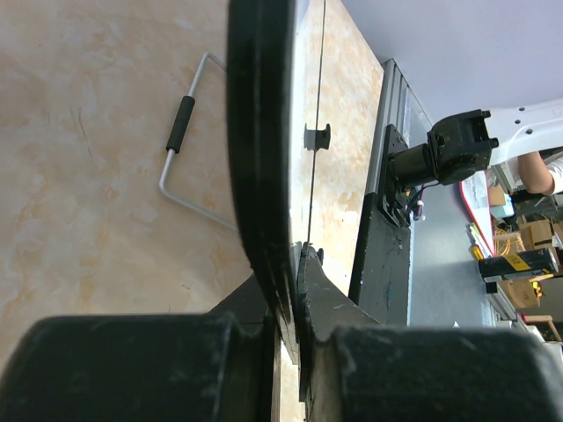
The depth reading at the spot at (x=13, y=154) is 18.7 centimeters.
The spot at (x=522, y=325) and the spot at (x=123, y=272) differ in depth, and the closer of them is the spot at (x=123, y=272).
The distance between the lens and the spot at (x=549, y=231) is 322.7 centimeters.
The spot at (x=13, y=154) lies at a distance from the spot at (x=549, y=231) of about 404.2 centimeters.
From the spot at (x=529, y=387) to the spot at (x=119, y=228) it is 23.1 centimeters.
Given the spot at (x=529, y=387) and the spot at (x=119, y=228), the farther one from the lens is the spot at (x=119, y=228).
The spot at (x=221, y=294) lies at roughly 26.8 centimeters from the camera.
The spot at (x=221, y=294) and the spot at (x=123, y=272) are 7.8 centimeters apart.
